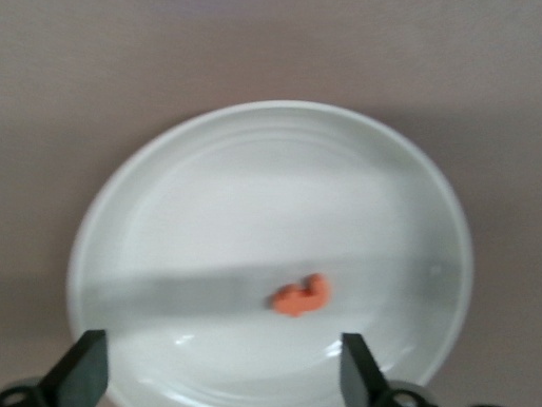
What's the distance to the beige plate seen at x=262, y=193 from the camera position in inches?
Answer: Depth: 8.1 inches.
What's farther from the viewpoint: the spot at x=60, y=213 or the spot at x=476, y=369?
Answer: It would be the spot at x=476, y=369.
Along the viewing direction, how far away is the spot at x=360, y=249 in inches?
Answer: It's roughly 8.8 inches from the lens.
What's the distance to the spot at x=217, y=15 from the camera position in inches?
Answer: It's 7.2 inches away.
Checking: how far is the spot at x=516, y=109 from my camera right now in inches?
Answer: Depth: 8.4 inches.
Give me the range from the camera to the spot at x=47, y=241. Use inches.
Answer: 8.1 inches, roughly.
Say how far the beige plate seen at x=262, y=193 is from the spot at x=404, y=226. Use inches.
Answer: Best guess: 3.0 inches.
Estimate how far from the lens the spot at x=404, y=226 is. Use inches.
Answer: I'd estimate 8.5 inches.
